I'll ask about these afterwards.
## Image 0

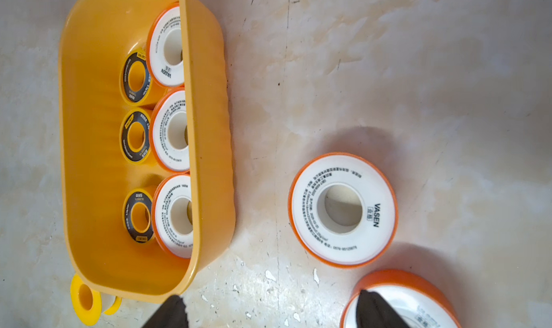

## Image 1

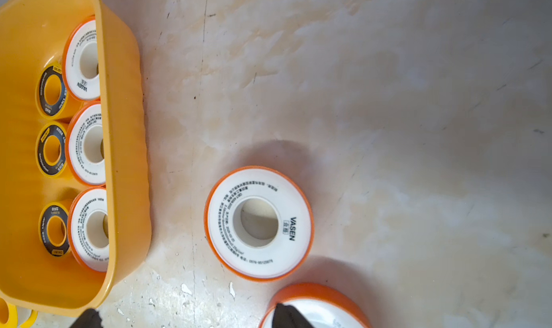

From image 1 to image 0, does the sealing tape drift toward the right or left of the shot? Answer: right
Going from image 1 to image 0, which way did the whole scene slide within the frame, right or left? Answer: right
